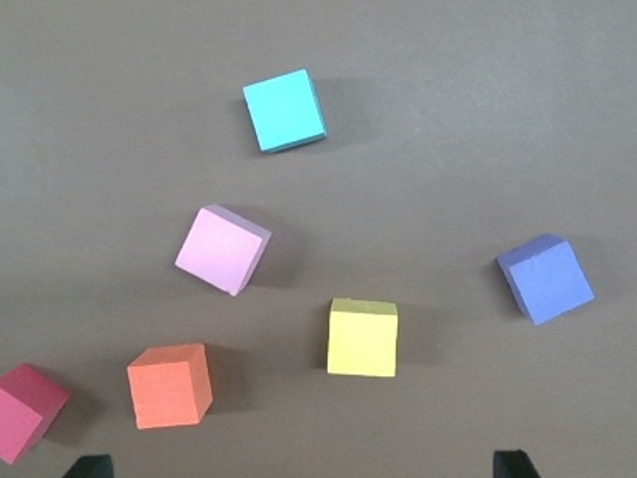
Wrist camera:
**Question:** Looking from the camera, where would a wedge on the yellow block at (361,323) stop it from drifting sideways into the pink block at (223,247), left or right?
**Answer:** left

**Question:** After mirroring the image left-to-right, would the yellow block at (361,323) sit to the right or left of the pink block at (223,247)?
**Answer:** left

